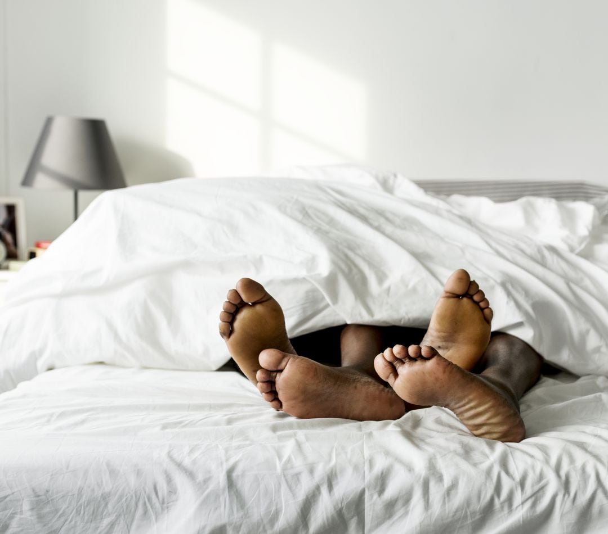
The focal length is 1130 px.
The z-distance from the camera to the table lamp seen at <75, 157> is three hundred twenty-nine centimetres.
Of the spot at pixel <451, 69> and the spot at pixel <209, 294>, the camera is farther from the spot at pixel <451, 69>.
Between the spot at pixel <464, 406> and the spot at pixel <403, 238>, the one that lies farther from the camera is the spot at pixel <403, 238>.
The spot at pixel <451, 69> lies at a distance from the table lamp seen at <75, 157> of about one hundred fourteen centimetres.
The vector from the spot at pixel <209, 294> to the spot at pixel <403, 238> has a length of forty-two centimetres.
